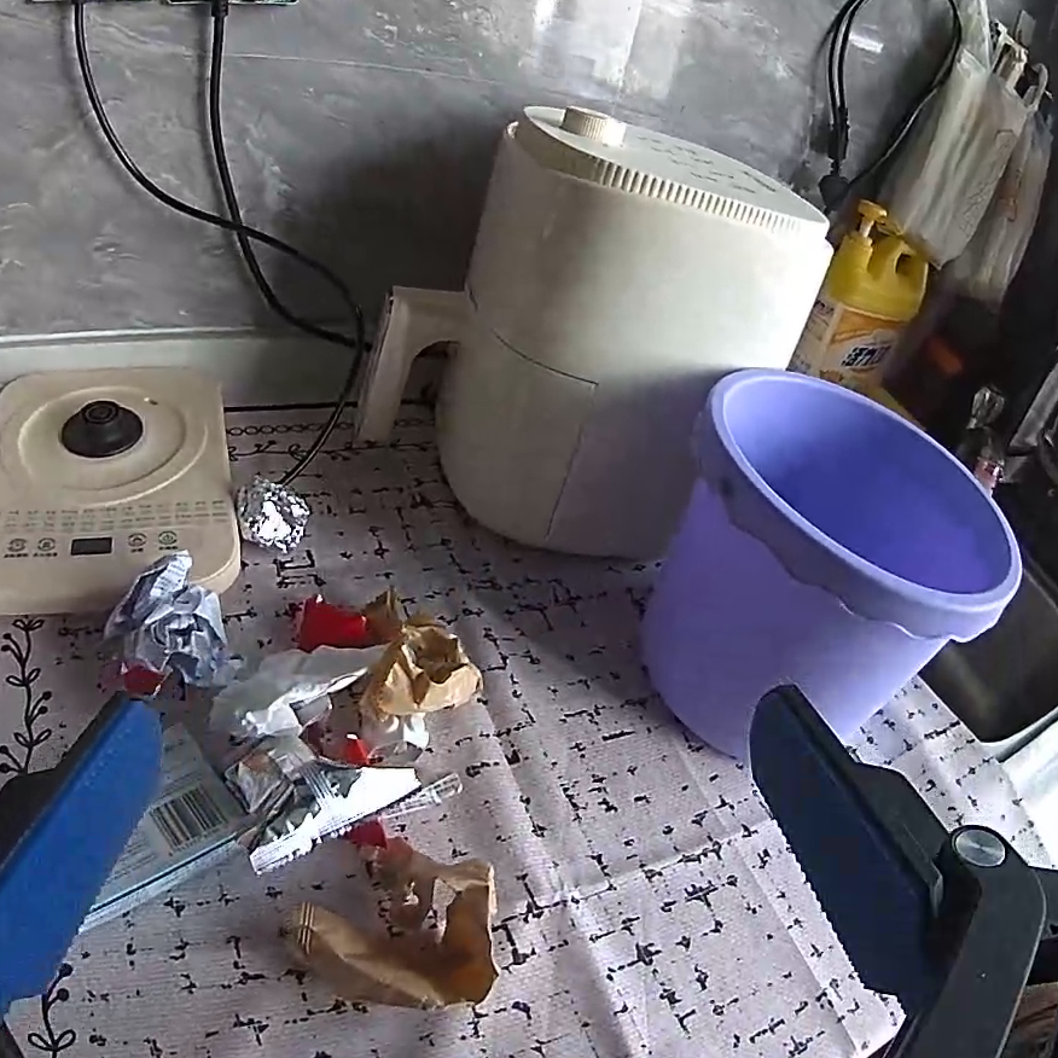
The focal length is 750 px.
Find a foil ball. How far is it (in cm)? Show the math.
Location: (272, 518)
Opposite edges: (236, 501), (305, 533)
Size in pixels = √((305 - 236)² + (533 - 501)²) = 76 px
True size ≈ 4.5 cm
Depth = focal length · true size / size in pixels = 750 · 4.5 / 76 = 44.4 cm
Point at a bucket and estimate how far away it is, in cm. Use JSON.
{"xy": [829, 562], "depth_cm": 27.8}
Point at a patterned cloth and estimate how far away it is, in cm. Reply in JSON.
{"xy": [574, 1044], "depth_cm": 24.9}
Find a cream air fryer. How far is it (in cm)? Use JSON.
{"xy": [623, 344], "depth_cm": 39.3}
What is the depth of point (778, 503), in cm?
29.6
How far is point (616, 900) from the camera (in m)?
0.310
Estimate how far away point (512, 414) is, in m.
0.442
